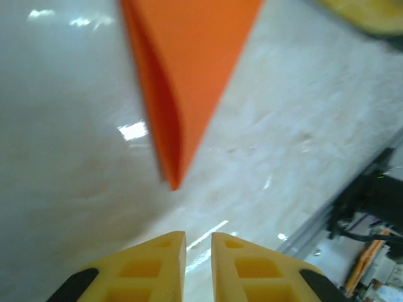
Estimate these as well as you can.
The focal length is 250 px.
**Question:** how far should the hand go to the side and up or down to be in front of the paper at column 189, row 76
**Answer:** In the plane at right angles to the fingers, the tool must move to align with the paper at column 189, row 76 by 0.4 cm to the left and 5.9 cm up.

**Question:** Along the line the hand is pointing, how far ahead of the fingertips does the paper at column 189, row 76 lie?
**Answer:** For the fingertips to be even with the paper at column 189, row 76, the arm must advance 1.5 cm.

